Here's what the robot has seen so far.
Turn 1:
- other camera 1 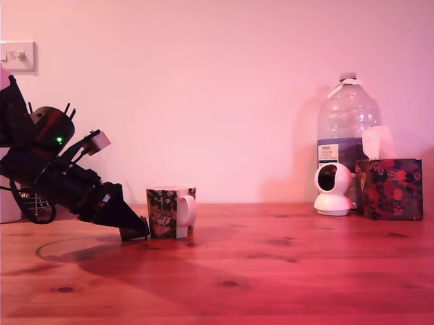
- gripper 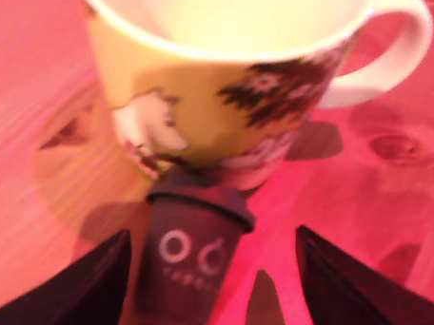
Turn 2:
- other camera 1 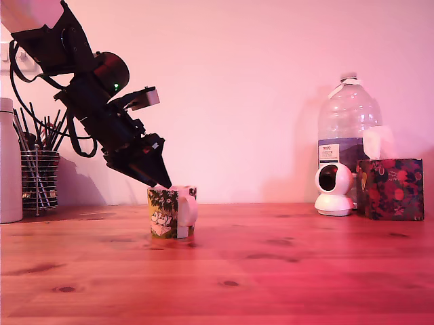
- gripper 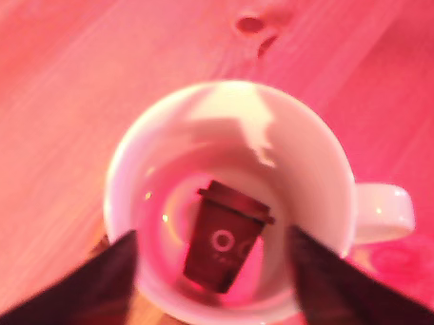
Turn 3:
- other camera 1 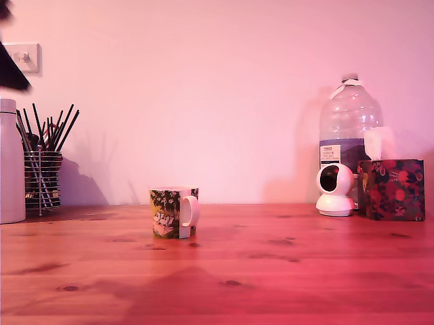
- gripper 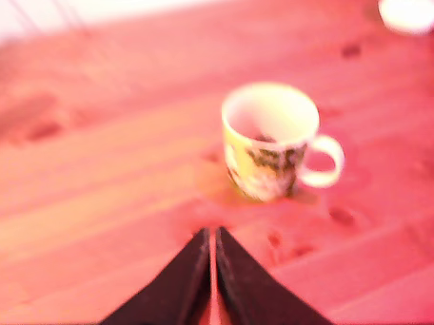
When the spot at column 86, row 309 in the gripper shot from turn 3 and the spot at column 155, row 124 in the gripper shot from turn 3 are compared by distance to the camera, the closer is the spot at column 86, row 309 in the gripper shot from turn 3.
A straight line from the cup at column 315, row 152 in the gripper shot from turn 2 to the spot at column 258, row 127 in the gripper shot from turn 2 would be 2.5 centimeters long.
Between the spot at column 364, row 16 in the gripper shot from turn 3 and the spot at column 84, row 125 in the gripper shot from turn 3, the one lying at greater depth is the spot at column 364, row 16 in the gripper shot from turn 3.
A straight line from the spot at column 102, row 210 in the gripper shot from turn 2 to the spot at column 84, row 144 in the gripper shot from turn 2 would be 4.0 centimeters long.
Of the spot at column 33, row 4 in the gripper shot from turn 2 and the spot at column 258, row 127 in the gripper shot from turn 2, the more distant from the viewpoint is the spot at column 33, row 4 in the gripper shot from turn 2.
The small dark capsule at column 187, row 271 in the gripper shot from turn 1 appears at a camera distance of 12.4 centimeters.
